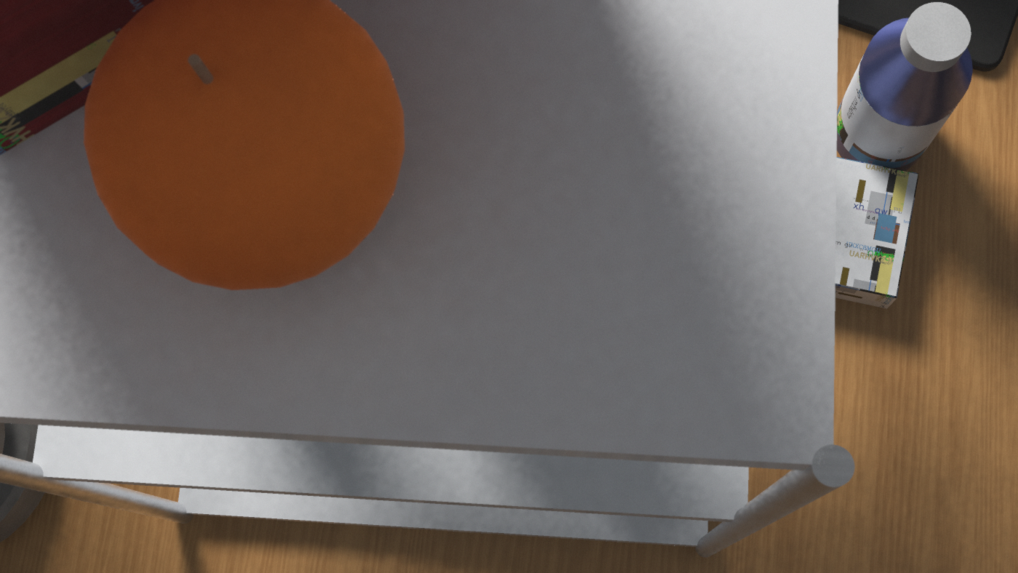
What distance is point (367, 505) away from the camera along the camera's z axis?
723 mm

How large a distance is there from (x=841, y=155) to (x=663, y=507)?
31.7cm

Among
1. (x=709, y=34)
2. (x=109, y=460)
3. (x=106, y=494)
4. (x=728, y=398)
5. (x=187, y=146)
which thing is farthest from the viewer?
(x=106, y=494)

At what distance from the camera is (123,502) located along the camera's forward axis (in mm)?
633

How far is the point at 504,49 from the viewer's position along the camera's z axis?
0.362 m

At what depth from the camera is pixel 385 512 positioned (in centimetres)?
72.2

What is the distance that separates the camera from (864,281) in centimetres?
72.2

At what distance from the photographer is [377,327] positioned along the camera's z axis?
346 millimetres

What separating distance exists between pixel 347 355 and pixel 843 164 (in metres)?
0.460

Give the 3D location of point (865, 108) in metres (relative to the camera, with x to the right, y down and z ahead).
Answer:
(0.183, -0.091, 0.695)

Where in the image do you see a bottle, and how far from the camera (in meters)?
(905, 87), 0.660 meters

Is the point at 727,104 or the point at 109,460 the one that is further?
the point at 109,460

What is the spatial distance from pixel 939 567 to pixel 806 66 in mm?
436

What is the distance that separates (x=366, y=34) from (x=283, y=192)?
50mm

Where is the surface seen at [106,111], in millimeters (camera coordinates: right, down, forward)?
(-89, -38, 298)

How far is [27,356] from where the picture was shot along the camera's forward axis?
350 mm

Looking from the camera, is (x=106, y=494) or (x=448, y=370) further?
(x=106, y=494)

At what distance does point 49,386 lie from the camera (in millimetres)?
347
